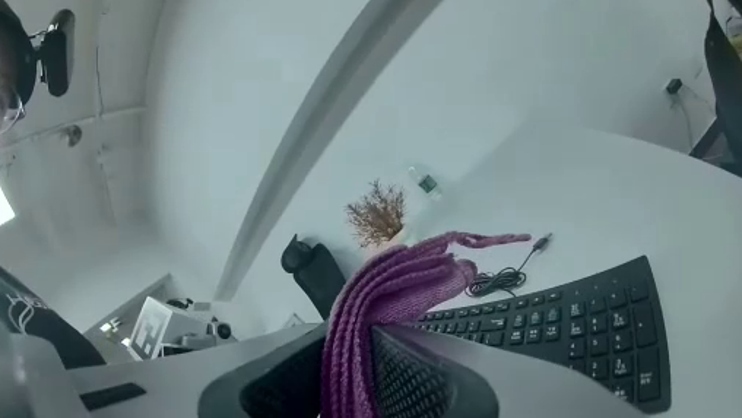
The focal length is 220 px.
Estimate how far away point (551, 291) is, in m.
0.175
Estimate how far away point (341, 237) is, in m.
1.282
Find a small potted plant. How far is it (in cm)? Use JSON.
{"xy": [376, 218], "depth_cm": 69.7}
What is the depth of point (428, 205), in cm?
98.3
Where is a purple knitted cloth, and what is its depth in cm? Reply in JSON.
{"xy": [402, 282], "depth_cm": 10.3}
